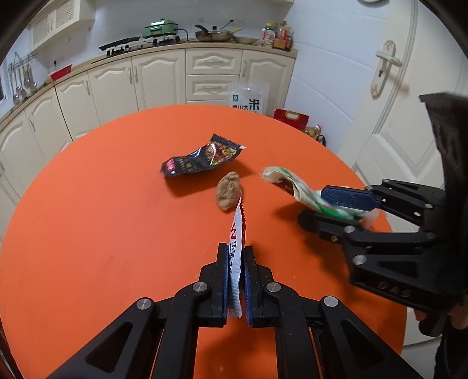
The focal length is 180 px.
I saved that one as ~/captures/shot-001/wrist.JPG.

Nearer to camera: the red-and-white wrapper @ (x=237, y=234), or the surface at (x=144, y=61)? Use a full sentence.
In this photo, of the red-and-white wrapper @ (x=237, y=234) and the surface at (x=144, y=61), the one closer to the camera is the red-and-white wrapper @ (x=237, y=234).
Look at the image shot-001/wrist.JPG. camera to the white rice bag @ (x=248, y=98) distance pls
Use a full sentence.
Seen from the camera, the white rice bag @ (x=248, y=98) lies at a depth of 131.0 cm.
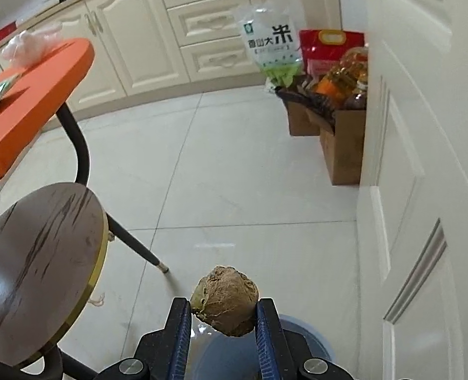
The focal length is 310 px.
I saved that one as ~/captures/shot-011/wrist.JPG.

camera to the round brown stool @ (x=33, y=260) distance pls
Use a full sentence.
Judging by eye, the round brown stool @ (x=33, y=260) is 40.5 cm from the camera.
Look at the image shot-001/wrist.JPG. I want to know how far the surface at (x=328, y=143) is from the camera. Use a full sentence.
The estimated depth of the surface at (x=328, y=143) from the camera is 97.5 cm.
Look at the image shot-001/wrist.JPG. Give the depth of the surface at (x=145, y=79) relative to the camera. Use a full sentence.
The distance between the lens and the surface at (x=145, y=79) is 113.0 cm.
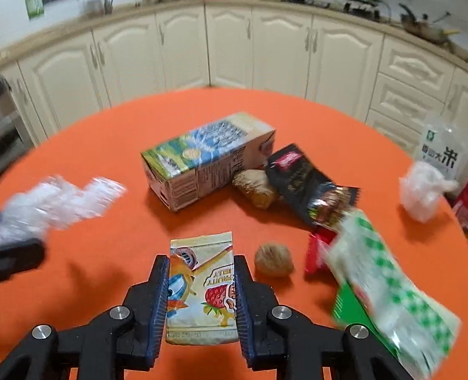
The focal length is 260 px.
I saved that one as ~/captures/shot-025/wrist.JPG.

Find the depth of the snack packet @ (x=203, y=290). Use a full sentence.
The camera depth at the snack packet @ (x=203, y=290) is 10.6 cm.
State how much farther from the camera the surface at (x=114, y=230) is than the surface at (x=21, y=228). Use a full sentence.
Relative to the camera, the surface at (x=114, y=230) is deeper than the surface at (x=21, y=228) by 10.3 cm.
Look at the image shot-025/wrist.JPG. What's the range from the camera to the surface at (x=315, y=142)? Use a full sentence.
The surface at (x=315, y=142) lies at roughly 29.3 cm from the camera.
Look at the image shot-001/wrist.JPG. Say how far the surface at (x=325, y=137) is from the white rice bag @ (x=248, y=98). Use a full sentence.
In the real scene, the surface at (x=325, y=137) and the white rice bag @ (x=248, y=98) are separated by 64.9 cm, point to point.
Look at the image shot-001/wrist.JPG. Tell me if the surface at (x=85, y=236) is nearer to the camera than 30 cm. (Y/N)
Y.
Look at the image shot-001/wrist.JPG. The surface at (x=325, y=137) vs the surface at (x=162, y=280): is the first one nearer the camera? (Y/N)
N.
